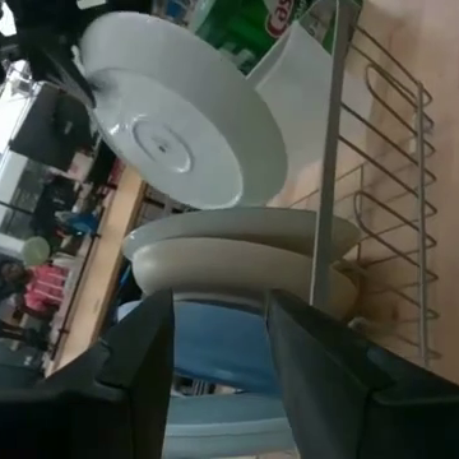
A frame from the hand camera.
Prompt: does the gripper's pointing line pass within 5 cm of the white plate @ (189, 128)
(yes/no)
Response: Yes

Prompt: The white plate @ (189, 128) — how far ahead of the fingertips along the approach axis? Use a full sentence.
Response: Projected onto the approach axis, the distance from the fingertips to the white plate @ (189, 128) comes to 23.2 cm.

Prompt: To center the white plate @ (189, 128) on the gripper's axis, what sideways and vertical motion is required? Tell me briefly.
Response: Go 0.7 cm to the left and 2.3 cm up.

